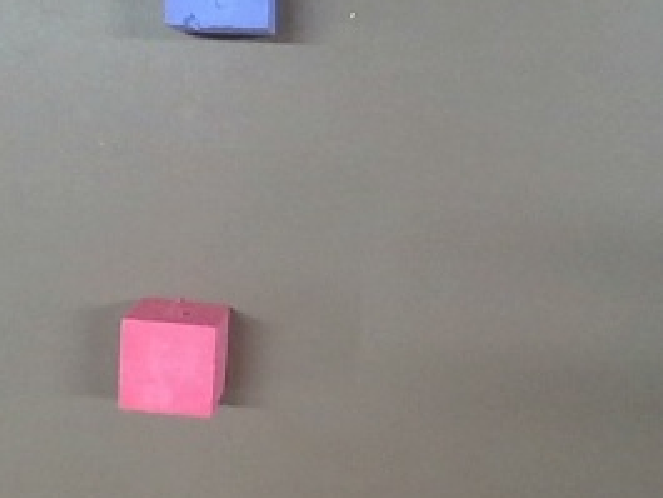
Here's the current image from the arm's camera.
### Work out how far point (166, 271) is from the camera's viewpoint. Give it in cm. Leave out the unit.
65

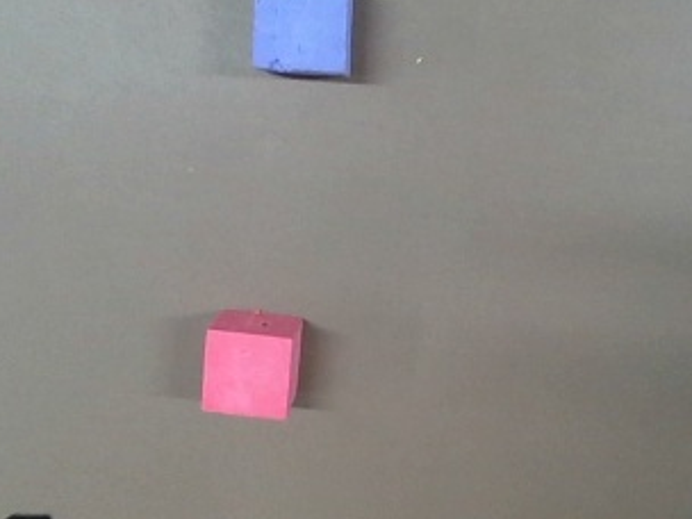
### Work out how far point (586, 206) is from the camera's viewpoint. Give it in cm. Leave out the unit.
63

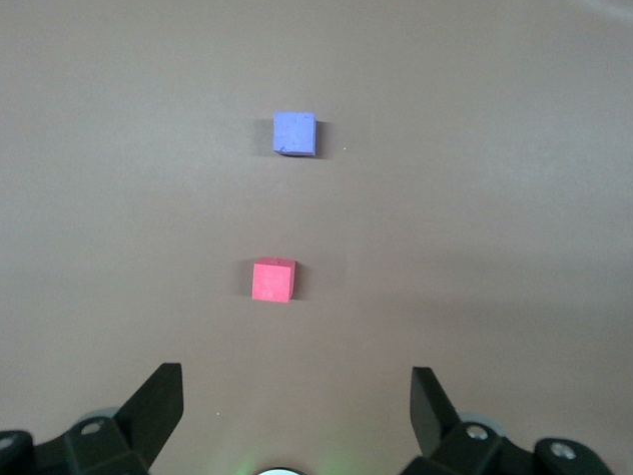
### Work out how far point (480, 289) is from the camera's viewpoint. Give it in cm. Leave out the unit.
66

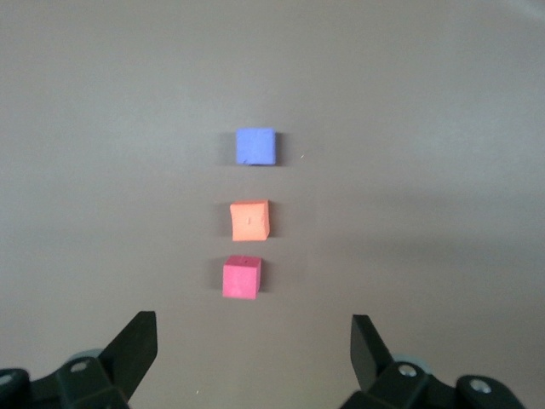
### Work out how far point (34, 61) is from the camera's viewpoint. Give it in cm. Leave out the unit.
61

